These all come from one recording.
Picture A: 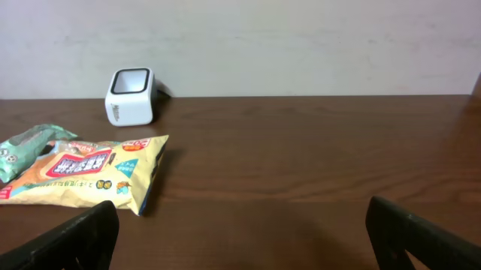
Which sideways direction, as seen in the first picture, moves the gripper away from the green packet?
right
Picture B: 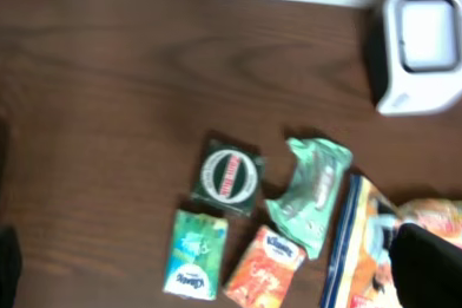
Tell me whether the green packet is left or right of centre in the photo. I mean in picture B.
right
